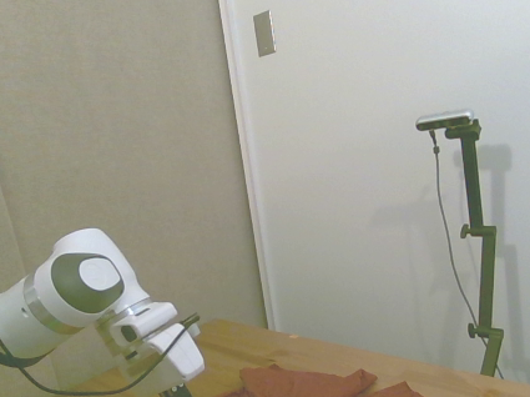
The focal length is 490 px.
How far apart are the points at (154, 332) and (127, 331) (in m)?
0.04
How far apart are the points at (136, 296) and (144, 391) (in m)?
0.16
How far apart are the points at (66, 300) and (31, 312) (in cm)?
5.0
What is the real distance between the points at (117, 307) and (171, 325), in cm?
8.2
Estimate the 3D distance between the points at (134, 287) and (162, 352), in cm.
11.9
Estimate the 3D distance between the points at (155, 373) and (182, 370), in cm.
7.9
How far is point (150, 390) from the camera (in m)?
0.72
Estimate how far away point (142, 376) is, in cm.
71.7
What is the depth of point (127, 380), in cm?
76.2
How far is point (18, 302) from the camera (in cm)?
58.9
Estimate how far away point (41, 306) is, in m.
0.58
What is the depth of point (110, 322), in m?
0.67
